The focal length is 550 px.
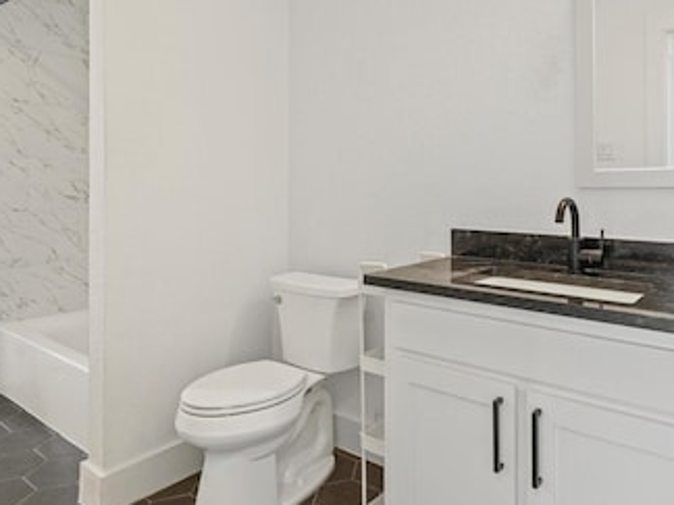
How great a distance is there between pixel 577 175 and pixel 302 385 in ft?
4.05

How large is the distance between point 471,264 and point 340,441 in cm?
114

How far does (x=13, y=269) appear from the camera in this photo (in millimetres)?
3299

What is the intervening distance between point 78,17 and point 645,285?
3582 millimetres

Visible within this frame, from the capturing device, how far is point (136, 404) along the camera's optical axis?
220 centimetres

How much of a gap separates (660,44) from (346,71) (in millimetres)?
1250

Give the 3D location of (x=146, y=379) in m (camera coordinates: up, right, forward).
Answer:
(-0.48, -0.74, 2.22)

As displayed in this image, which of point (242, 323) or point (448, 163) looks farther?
point (242, 323)

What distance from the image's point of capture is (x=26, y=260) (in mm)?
3358

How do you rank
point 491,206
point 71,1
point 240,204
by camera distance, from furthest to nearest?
point 71,1 → point 240,204 → point 491,206

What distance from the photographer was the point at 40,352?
2.82 meters

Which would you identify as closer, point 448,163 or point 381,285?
point 381,285

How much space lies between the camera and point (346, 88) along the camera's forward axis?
2.42 metres

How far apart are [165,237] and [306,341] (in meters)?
0.71

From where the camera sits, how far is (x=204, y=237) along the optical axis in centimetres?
238

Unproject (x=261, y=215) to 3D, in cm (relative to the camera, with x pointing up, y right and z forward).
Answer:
(19, -36, 262)

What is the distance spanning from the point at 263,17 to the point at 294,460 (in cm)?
196

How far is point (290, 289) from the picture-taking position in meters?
2.31

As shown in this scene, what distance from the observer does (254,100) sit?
8.26 feet

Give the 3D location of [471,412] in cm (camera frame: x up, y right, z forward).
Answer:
(-42, 36, 154)

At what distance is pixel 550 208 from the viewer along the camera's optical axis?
1.90 metres

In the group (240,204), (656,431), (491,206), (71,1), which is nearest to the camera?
(656,431)

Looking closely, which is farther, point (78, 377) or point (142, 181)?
point (78, 377)
